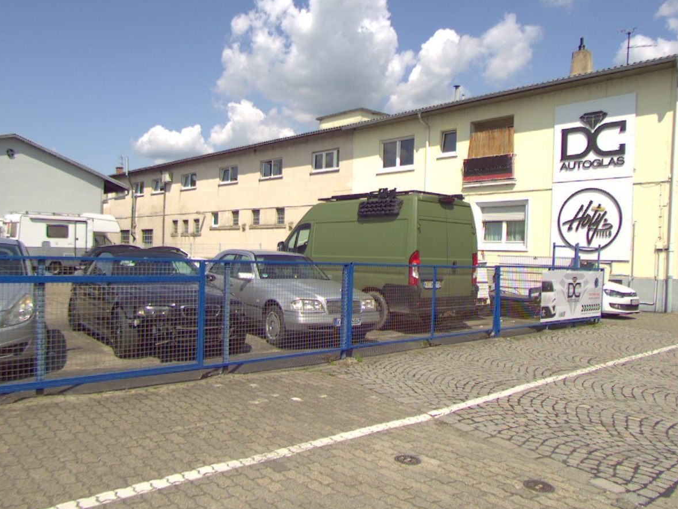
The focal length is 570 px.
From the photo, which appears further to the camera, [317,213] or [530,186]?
[530,186]

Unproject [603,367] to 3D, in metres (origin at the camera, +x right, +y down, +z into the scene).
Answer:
(3.53, 1.46, 8.00)

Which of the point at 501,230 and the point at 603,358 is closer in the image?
the point at 603,358

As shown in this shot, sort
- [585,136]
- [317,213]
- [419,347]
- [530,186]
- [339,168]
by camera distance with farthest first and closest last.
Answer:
[339,168], [530,186], [585,136], [317,213], [419,347]

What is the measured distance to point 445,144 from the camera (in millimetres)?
23651

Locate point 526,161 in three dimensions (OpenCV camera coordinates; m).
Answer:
(6.61, -3.18, 21.02)

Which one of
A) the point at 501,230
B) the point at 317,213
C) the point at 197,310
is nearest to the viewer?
the point at 197,310

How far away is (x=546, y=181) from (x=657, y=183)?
134 inches

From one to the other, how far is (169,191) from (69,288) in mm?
35645

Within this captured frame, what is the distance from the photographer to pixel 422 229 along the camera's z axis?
1044cm

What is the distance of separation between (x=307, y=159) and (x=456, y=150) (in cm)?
863

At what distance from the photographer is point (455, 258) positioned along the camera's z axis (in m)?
11.0

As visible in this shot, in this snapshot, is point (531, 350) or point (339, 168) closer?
point (531, 350)

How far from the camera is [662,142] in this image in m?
18.1

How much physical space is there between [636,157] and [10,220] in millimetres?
24820

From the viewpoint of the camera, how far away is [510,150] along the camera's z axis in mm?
21231

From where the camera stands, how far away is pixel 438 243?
1073 centimetres

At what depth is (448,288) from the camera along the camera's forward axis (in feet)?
35.7

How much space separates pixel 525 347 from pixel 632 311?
25.8ft

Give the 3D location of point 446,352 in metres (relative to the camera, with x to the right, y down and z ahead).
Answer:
(1.58, 1.40, 8.62)

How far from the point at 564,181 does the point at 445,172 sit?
4.78m

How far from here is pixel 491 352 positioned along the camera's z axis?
8.82m

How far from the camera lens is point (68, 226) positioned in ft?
83.8
